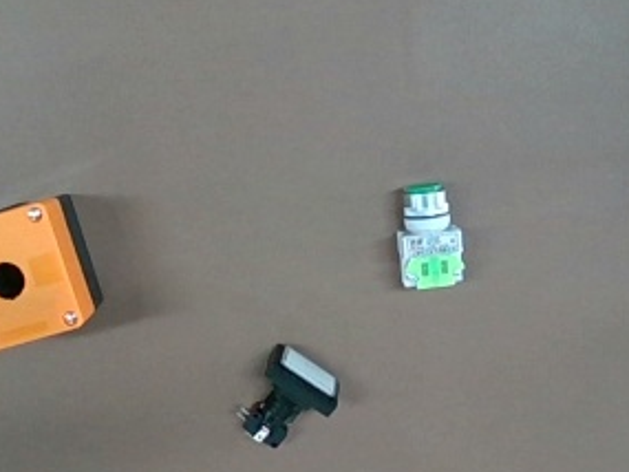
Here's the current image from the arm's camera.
**how far is the green-capped switch at (427, 237) from pixel (14, 135) in real life
Give it in meters.**
0.267 m

**What's the z-distance of pixel (137, 406) from the camera? Give it in meters.**
0.565 m

**Range to pixel (387, 5)? Give it in meters.**
0.534 m

**How far does the camera sit from the green-capped switch at (427, 237)? Give it in meters.**
0.532 m

**Does pixel (12, 173) lie beyond 1 m of the camera? Answer yes or no.**
No

